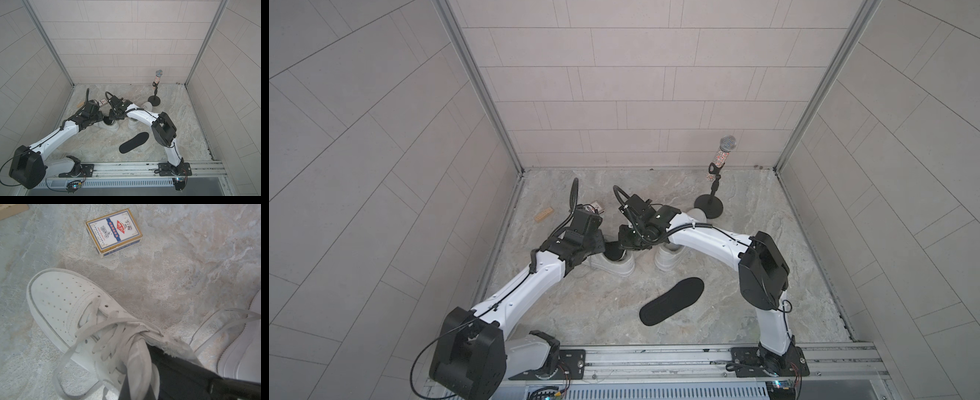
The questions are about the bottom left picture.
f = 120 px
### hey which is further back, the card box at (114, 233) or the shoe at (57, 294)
the card box

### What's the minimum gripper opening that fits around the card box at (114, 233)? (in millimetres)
roughly 85 mm

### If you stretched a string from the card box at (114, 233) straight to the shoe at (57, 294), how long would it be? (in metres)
roughly 0.14 m

